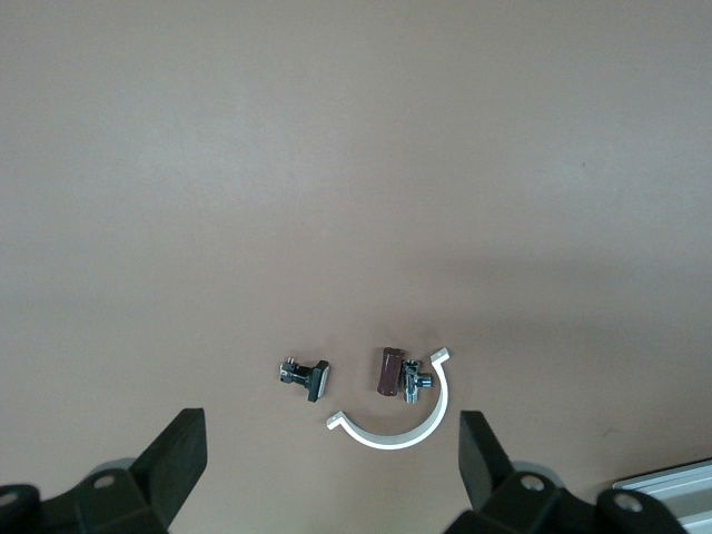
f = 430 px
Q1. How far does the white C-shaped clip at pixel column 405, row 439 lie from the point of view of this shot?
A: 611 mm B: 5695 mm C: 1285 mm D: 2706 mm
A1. A

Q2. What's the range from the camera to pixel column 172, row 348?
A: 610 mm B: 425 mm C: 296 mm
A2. A

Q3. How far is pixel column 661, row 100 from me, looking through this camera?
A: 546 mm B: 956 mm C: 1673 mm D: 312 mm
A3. A

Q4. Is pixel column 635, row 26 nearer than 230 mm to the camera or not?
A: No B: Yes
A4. A

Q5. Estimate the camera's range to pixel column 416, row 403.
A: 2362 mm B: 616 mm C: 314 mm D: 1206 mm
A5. B

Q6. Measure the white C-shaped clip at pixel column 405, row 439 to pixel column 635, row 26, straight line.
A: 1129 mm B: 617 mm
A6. B

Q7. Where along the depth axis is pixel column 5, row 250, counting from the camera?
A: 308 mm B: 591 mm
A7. B

